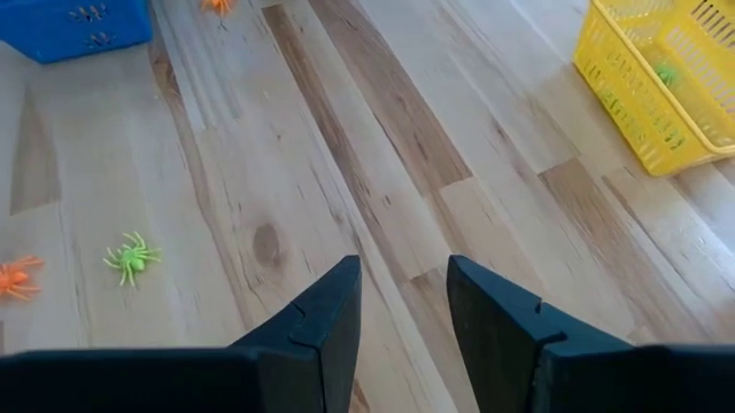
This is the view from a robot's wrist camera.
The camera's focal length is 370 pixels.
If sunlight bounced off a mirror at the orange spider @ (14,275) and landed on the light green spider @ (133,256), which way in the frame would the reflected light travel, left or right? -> Right
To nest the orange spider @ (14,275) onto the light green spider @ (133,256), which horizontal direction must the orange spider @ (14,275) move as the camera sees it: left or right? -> Right
